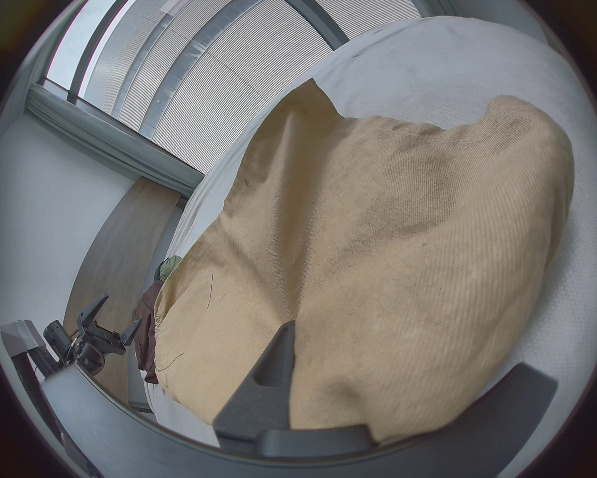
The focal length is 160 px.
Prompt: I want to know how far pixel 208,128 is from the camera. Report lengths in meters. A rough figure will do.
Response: Looks like 0.92 m.

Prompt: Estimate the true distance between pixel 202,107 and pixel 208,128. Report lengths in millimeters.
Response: The distance is about 156 mm.

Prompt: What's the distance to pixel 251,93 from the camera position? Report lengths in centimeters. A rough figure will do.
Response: About 82 cm from the camera.

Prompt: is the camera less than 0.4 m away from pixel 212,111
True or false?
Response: false

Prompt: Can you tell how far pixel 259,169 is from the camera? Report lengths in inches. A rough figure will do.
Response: It's roughly 6 in from the lens.

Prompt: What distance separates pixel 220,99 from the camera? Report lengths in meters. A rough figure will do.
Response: Roughly 0.80 m.

